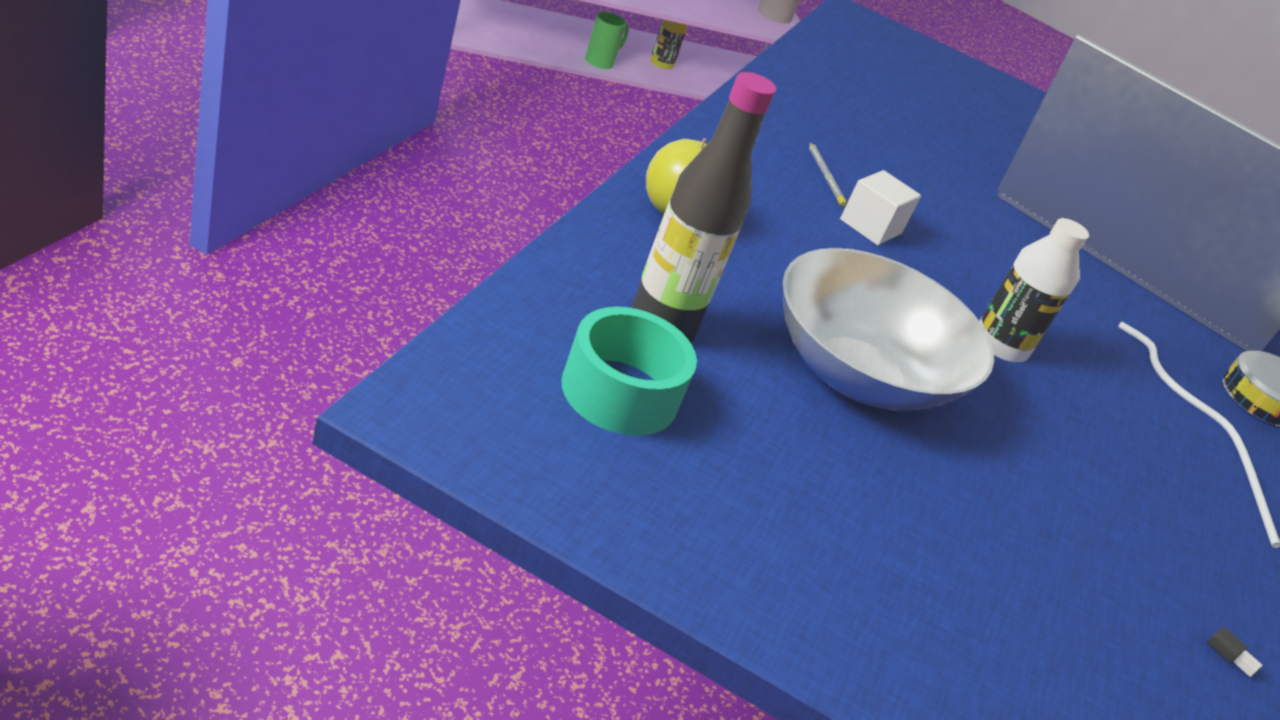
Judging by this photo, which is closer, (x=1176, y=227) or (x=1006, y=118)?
(x=1176, y=227)

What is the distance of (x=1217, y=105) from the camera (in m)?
3.880

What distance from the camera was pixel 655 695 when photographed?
1507mm

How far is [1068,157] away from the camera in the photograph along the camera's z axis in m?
1.322

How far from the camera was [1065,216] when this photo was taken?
1.357 meters

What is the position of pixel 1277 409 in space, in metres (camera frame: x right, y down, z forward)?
(0.621, 0.048, 1.170)

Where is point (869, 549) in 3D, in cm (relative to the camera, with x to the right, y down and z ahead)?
(16.8, 13.9, 87.9)

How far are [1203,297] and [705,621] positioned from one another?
2.619 ft

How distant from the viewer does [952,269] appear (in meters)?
1.239

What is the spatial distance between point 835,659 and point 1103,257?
0.752 meters

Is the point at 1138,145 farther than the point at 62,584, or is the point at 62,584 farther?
the point at 62,584

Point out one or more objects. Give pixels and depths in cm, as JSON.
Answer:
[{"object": "plug", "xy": [1233, 650], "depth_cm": 89.3}, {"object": "cube", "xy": [880, 207], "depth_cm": 121.4}]

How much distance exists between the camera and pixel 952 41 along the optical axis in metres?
3.679

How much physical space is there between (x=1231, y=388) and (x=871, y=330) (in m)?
0.401

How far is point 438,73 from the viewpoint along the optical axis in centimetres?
231.3

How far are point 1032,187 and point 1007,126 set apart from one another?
243mm

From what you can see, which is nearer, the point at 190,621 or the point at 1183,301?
the point at 1183,301

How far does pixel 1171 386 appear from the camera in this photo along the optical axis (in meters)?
1.182
